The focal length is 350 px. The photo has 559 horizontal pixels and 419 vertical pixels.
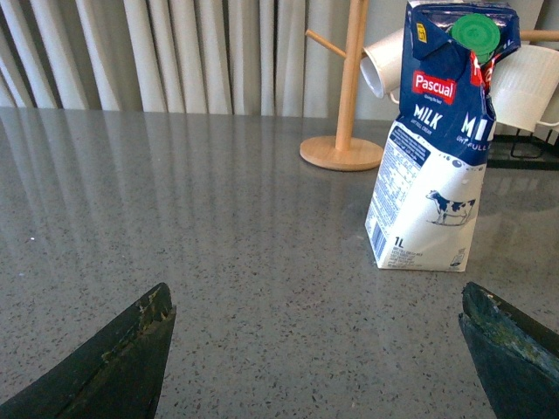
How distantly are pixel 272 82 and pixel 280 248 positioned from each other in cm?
48.2

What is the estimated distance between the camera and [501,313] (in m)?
0.083

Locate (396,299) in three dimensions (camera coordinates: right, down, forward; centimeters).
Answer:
(8.8, 6.4, 26.1)

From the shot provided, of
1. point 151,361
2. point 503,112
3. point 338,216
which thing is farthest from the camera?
point 503,112

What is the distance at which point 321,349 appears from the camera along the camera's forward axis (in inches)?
8.57

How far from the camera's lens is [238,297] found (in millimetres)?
257

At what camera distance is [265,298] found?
0.256 m

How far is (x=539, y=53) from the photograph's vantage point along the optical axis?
1.393 feet

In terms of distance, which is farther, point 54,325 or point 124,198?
point 124,198

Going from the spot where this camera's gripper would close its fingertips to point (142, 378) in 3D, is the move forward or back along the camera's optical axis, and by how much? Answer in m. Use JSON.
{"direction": "back", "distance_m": 0.020}

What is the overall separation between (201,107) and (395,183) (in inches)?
21.30

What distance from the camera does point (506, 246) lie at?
0.332 metres

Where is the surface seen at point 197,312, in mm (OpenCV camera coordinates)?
(-57, 68, 241)

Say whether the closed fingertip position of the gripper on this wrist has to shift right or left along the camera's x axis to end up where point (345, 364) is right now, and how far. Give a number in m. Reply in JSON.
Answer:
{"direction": "right", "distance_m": 0.031}

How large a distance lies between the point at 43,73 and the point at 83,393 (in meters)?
0.839

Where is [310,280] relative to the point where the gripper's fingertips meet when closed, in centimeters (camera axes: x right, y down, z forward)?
(1.6, 3.1, 17.4)

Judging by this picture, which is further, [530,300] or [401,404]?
[530,300]

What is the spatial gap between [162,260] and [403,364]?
199 millimetres

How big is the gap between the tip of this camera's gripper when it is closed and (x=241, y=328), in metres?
0.143

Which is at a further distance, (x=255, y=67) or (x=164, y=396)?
(x=255, y=67)

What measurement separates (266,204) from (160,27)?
0.467 meters

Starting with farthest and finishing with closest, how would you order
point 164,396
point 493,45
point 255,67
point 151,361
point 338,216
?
point 255,67, point 338,216, point 493,45, point 164,396, point 151,361

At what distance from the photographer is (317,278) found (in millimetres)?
280

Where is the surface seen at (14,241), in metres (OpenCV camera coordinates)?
(-0.236, 0.024, 0.308)

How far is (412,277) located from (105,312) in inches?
9.21

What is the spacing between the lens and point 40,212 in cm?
35.4

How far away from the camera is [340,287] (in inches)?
10.63
